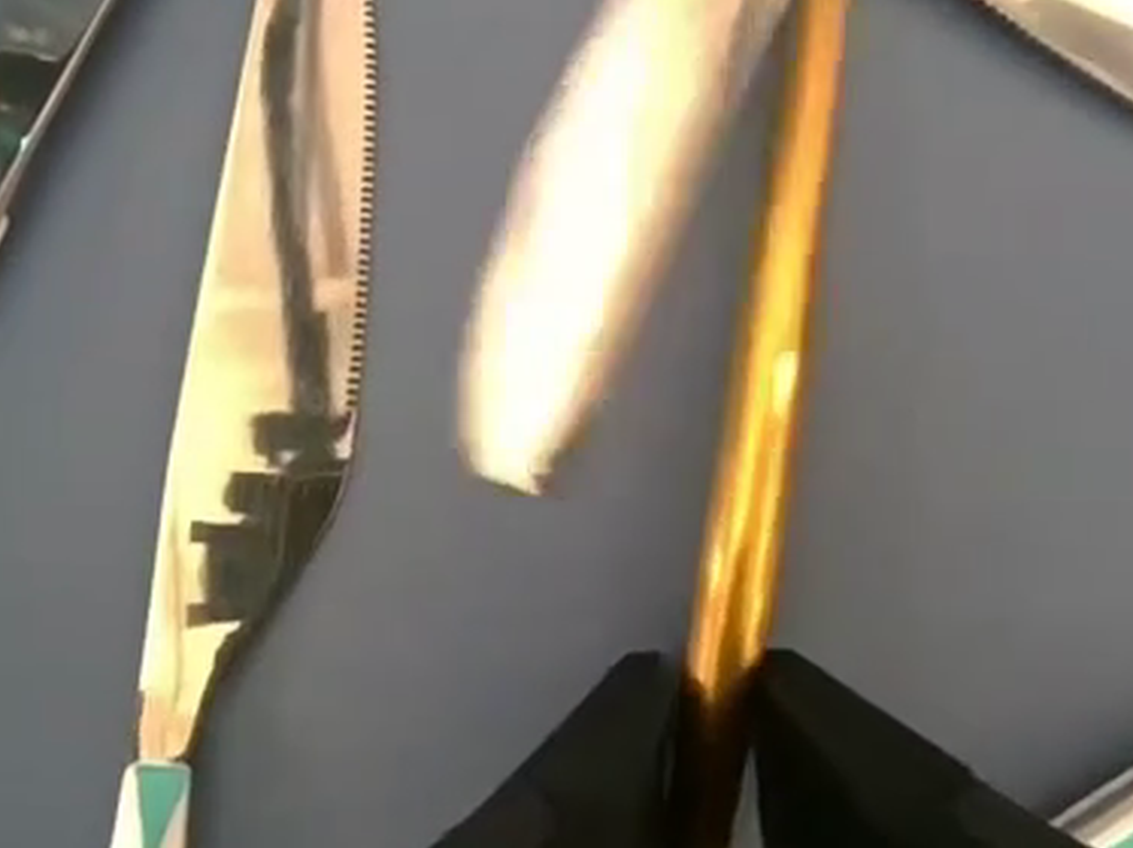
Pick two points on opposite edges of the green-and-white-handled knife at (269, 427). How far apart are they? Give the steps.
True size: about 1.8 cm
Endpoints: (178, 413), (351, 441)
Size in pixels = sqrt((351 - 178)^2 + (441 - 413)^2) = 175 px
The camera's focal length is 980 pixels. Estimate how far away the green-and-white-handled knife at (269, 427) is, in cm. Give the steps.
Depth = focal length * true size / size in pixels = 980 * 1.8 / 175 = 10.1 cm
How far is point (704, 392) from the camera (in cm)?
10.3
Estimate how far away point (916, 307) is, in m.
0.105
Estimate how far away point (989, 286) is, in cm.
10.5
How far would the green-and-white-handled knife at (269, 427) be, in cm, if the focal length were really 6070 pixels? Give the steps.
Depth = focal length * true size / size in pixels = 6070 * 1.8 / 175 = 62.4 cm
